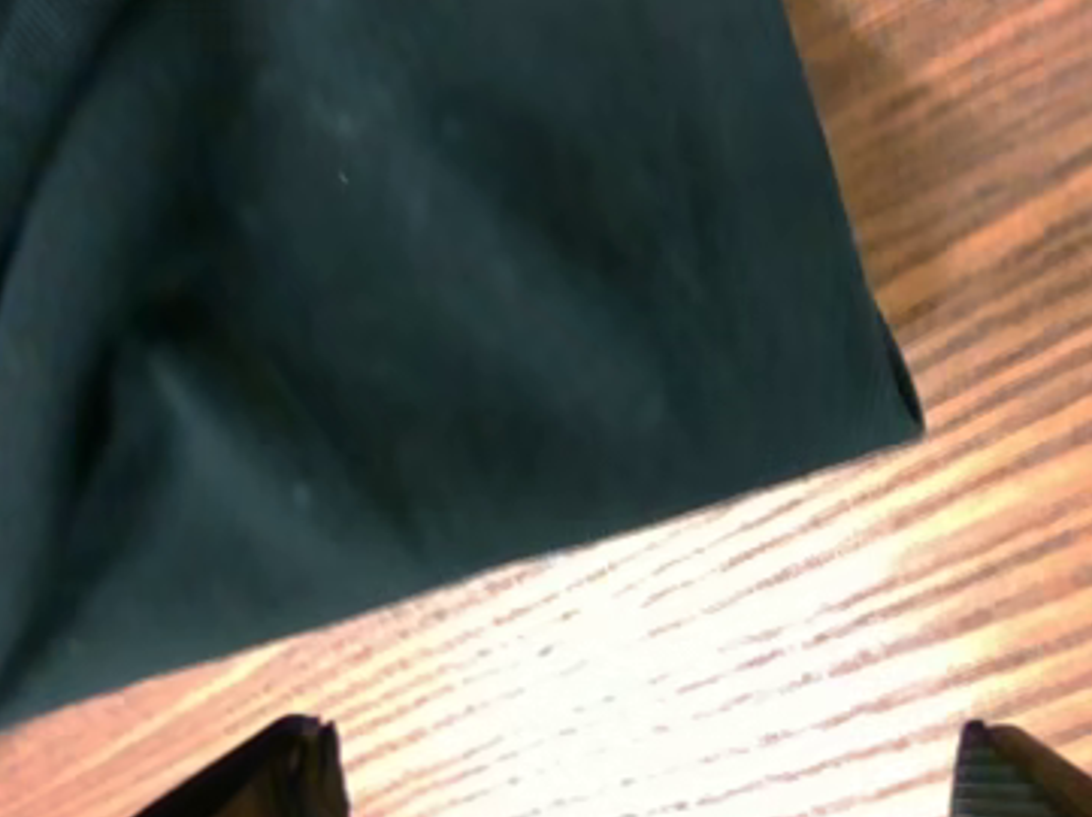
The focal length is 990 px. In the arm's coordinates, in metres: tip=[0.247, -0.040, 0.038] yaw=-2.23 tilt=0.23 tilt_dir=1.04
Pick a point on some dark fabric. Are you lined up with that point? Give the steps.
Dark fabric: pixel (276, 276)
Where the gripper would land: (727, 505)
Error right in the image ≈ -0.066 m
Error up in the image ≈ 0.028 m
Image right, in the arm's axes = (cos(yaw), sin(yaw)) = (cos(-2.23), sin(-2.23)) = (-0.612, -0.790)
Image up, in the arm's axes = (-sin(yaw), cos(yaw)) = (0.790, -0.612)
Move = error right · image right + error up · image up = -0.066 · (-0.612, -0.790) + 0.028 · (0.790, -0.612) = (0.063, 0.035) m
Goal = tip + move = (0.247, -0.040) + (0.063, 0.035) = (0.310, -0.005) m
Length of the move = √(0.063² + 0.035²) = 0.072 m
Lined up (within 0.02 m)? 0.072 ≥ 0.02, so no
